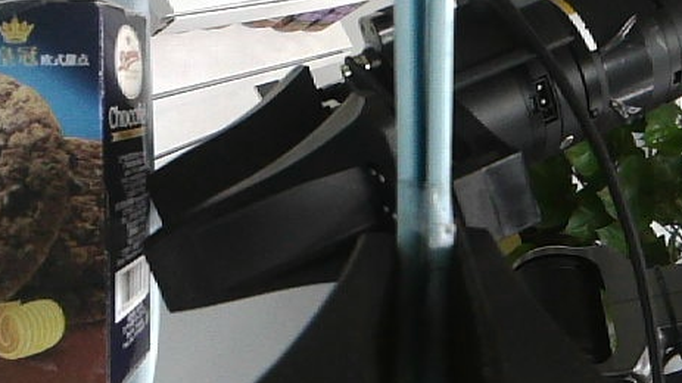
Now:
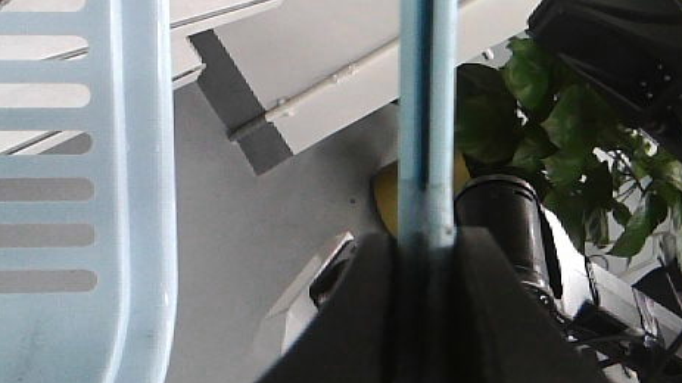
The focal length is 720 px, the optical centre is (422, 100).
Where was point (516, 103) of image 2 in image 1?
[571, 169]
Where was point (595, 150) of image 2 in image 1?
[652, 224]
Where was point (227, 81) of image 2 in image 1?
hidden
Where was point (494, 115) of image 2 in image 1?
[548, 180]
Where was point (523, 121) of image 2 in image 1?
[578, 188]
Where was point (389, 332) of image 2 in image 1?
on the gripper
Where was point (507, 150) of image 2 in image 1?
[560, 217]
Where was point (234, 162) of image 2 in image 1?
hidden
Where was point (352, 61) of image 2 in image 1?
hidden
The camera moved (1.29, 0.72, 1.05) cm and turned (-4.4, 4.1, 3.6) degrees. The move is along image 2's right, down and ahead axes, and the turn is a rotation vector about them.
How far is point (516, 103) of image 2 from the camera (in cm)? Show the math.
Match in image 1: (571, 169)
Lens distortion: small
With the camera's turn undone = (571, 169) rotated by (4.4, -4.1, -3.6) degrees = (520, 105)
Disparity in x = 520 − 516 = 4 px, too small to triangulate
Depth ≈ 176.0 cm
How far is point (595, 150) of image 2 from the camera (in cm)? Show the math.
Match in image 1: (652, 224)
Lens distortion: small
With the camera's turn undone = (652, 224) rotated by (4.4, -4.1, -3.6) degrees = (600, 153)
Disparity in x = 600 − 595 = 5 px, too small to triangulate
Depth ≈ 182.8 cm
